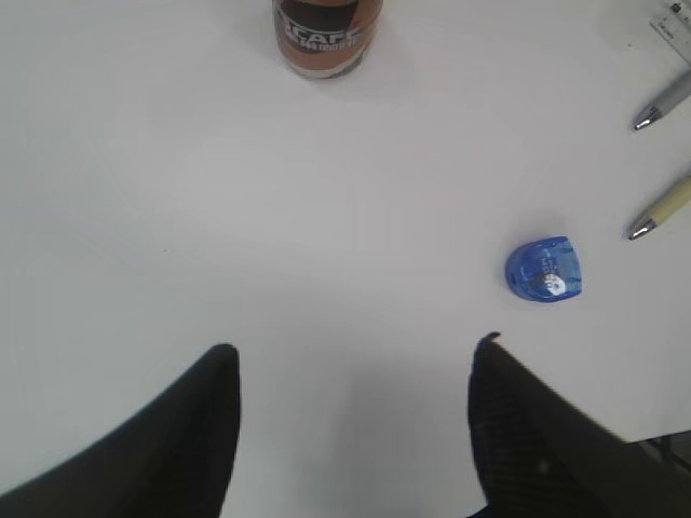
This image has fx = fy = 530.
Prompt: To drag the blue translucent pencil sharpener at [543, 270] away from the brown bottle at [325, 37], should I pull it leftward in the picture?
Response: no

Prompt: Trimming the image from the top edge downward, which of the brown bottle at [325, 37] or the blue translucent pencil sharpener at [543, 270] stays visible longer?
Response: the blue translucent pencil sharpener

Prompt: Sweeping your gaze from the left side of the picture, which of the brown bottle at [325, 37] or the blue translucent pencil sharpener at [543, 270] would you notice earlier?
Response: the brown bottle

Prompt: If you slide a sheet of paper up over the printed photo from its bottom edge, which of the blue translucent pencil sharpener at [543, 270] or the brown bottle at [325, 37] gets hidden first?
Response: the blue translucent pencil sharpener

